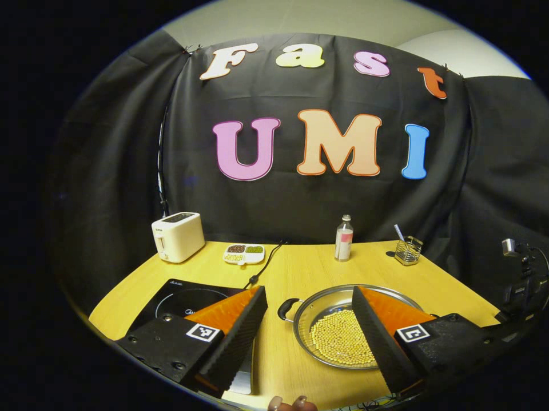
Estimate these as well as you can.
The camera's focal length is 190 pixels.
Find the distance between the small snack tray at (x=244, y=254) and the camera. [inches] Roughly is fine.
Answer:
24
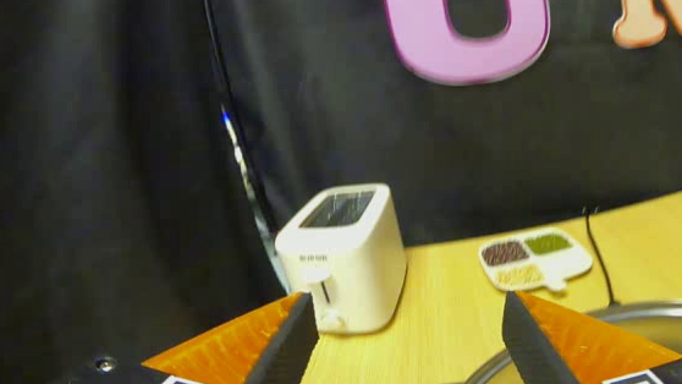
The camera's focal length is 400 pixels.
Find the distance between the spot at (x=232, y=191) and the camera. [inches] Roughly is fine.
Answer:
26
